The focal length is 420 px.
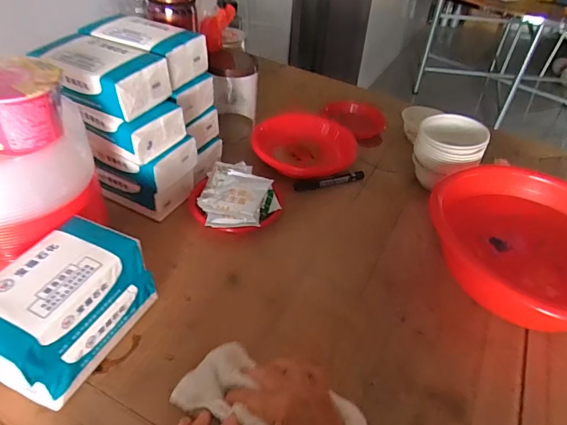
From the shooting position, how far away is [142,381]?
466mm

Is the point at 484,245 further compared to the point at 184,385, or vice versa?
the point at 484,245

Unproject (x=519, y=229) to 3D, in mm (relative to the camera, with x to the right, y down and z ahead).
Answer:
(367, 27, 642)

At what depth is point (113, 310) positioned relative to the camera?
1.521 ft

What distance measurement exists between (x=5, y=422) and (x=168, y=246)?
10.50 inches

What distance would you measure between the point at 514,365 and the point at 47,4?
1012 mm

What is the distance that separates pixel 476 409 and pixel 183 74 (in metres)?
0.57

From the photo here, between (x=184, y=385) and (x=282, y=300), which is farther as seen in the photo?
(x=282, y=300)

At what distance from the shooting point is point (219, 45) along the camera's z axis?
0.80 m

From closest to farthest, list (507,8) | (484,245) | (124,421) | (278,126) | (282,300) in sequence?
(124,421) → (282,300) → (484,245) → (278,126) → (507,8)

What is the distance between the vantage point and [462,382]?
0.48m

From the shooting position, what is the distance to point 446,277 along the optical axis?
591 mm

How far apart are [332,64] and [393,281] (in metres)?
2.24

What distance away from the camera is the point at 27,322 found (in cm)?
37.8

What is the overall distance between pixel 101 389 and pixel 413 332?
1.192ft

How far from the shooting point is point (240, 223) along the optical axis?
0.62 m

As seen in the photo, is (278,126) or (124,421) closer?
(124,421)

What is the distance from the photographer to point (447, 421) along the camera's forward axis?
0.44 meters

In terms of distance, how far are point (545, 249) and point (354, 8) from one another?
2076mm

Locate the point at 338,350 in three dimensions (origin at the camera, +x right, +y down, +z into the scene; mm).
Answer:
(65, 161, 493)

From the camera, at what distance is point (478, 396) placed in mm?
472

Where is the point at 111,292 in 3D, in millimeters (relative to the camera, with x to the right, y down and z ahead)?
(-180, 84, 452)

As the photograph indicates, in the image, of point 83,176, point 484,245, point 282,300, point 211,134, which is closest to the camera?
point 83,176
